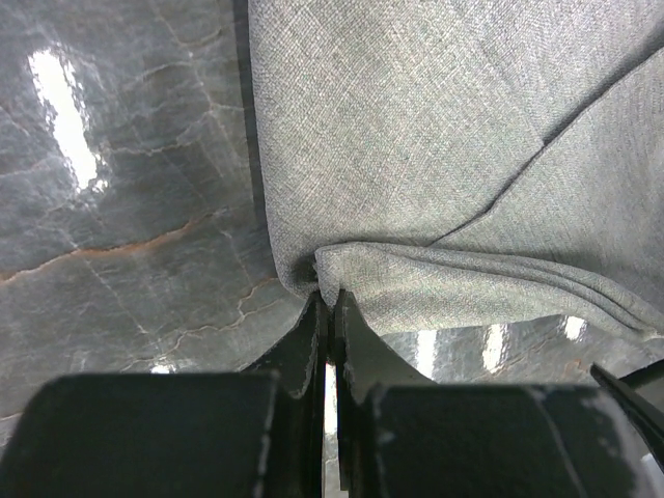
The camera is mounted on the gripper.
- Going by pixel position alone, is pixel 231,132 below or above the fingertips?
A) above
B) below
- A) above
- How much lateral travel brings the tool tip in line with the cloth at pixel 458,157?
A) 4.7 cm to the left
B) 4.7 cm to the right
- B) 4.7 cm to the right
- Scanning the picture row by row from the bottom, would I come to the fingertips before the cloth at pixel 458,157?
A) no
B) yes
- B) yes
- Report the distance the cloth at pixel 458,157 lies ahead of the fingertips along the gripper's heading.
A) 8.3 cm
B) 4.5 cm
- B) 4.5 cm
